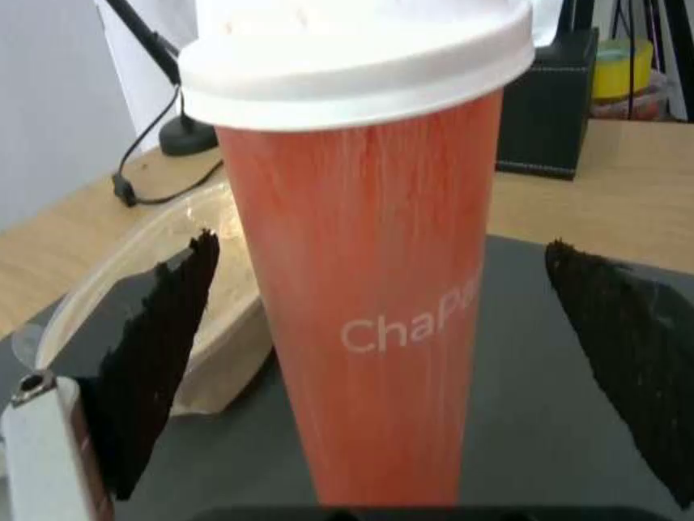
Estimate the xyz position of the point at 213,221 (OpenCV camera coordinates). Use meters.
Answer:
(-0.110, -0.024, 0.323)

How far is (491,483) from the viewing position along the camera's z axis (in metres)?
0.210

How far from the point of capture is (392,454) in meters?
0.118

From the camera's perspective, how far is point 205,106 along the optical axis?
80 millimetres

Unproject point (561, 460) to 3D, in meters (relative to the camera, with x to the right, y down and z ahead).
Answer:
(0.116, 0.081, 0.212)

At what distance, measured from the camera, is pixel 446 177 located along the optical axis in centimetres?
8.4

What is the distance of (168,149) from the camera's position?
66.3 centimetres

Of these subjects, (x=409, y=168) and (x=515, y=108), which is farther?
(x=515, y=108)

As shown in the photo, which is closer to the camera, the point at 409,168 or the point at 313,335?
the point at 409,168

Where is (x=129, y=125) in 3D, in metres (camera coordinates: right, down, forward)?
(-0.606, -0.282, 1.086)

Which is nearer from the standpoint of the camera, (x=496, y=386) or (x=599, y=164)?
(x=496, y=386)

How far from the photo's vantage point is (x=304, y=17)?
2.85 inches

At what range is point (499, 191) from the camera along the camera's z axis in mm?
415

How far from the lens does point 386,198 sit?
0.267 ft

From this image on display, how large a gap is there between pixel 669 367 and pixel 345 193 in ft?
0.232

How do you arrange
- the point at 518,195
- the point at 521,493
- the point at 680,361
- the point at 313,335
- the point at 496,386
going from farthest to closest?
the point at 518,195
the point at 496,386
the point at 521,493
the point at 313,335
the point at 680,361

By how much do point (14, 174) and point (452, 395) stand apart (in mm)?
1109

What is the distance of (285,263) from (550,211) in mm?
349

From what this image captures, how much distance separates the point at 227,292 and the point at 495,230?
24.2 centimetres

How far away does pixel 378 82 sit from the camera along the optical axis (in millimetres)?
66

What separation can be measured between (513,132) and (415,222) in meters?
0.389

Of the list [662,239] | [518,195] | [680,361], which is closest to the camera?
[680,361]

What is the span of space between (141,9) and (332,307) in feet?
3.172
